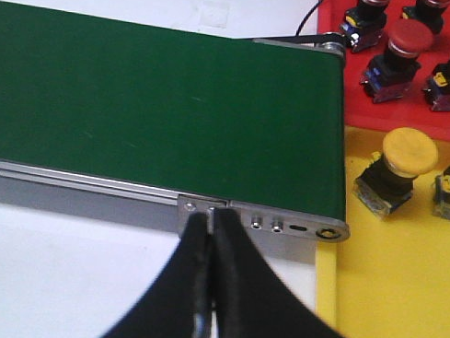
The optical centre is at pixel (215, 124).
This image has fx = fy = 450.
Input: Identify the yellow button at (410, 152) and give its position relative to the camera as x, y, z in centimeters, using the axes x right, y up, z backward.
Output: 13.6, -2.0, -31.4
